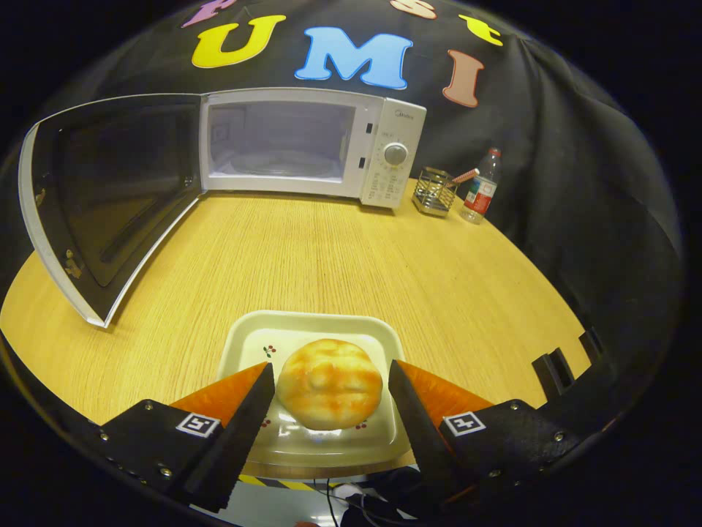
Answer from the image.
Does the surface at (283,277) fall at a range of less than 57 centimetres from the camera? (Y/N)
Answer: Y
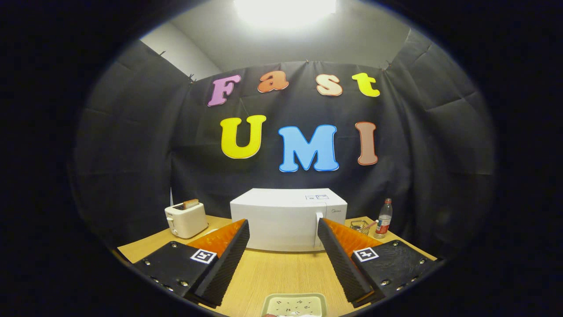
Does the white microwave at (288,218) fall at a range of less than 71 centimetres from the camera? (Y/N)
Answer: Y
